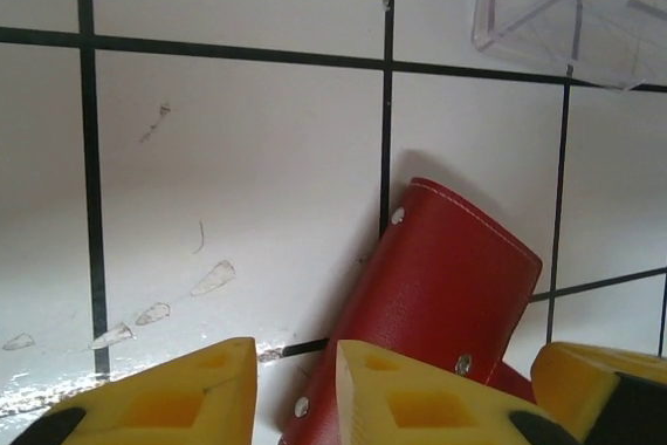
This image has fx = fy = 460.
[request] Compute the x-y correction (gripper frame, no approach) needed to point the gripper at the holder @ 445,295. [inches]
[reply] 2.1 inches right, then 1.3 inches down
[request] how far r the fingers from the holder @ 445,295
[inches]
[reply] 3.5 inches
